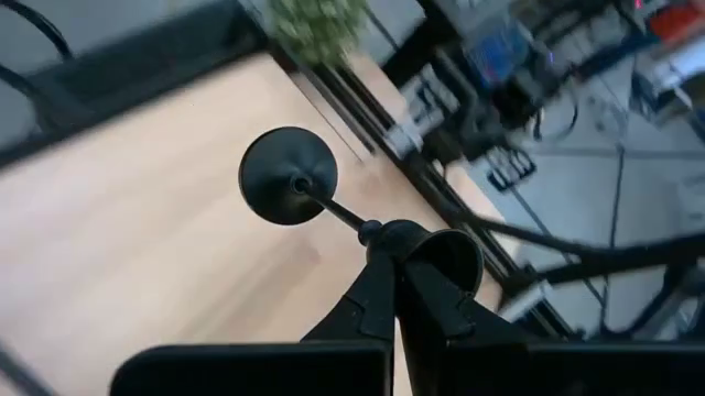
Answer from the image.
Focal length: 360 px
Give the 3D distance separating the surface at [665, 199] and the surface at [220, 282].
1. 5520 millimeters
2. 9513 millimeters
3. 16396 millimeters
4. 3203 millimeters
1
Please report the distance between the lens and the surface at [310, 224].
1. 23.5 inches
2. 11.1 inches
1
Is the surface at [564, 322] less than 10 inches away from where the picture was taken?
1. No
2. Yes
1
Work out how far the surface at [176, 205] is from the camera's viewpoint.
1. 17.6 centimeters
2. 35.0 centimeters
2
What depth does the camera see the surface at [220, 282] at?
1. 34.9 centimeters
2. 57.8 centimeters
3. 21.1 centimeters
1
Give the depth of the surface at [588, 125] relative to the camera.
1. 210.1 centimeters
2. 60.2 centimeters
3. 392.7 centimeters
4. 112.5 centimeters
3
